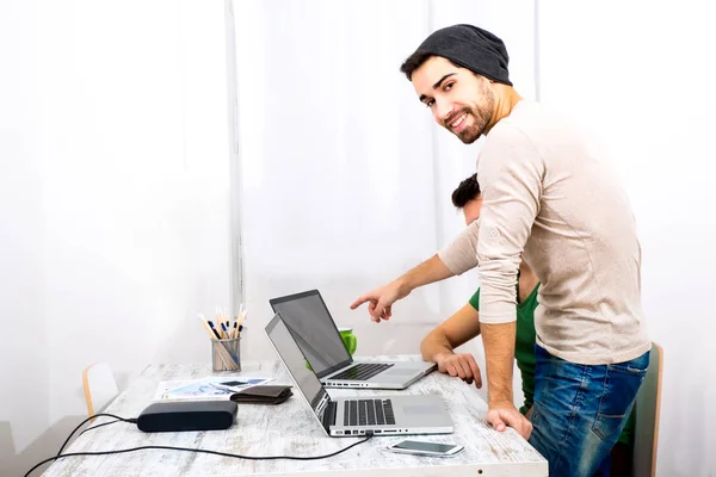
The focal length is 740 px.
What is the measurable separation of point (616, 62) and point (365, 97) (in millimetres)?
1023

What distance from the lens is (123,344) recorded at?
113 inches

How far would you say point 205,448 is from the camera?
1381 mm

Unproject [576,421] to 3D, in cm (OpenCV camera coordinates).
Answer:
(48, 40, 162)

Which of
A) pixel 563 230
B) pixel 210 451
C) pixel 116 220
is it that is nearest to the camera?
pixel 210 451

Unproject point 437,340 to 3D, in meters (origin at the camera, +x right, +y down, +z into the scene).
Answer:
(0.24, 0.31, 2.29)

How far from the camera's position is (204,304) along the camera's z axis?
2885 millimetres

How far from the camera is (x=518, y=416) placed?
1468 mm

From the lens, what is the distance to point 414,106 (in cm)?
291

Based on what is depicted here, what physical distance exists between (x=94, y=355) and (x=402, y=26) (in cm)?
174

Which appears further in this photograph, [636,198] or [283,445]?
[636,198]

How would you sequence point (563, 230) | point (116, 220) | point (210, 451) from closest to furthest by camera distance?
point (210, 451)
point (563, 230)
point (116, 220)

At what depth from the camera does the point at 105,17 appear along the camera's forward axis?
2.84 m

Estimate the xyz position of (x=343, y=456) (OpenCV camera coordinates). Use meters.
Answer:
(-0.03, 0.39, 1.32)

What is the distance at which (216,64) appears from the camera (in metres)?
2.87

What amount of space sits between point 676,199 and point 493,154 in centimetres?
165

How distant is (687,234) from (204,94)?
1938mm

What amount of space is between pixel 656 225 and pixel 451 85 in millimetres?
1605

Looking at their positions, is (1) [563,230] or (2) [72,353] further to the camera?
(2) [72,353]

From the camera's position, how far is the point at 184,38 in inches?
113

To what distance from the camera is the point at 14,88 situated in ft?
9.19

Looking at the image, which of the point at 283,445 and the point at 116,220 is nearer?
the point at 283,445

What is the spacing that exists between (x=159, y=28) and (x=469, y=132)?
163 centimetres
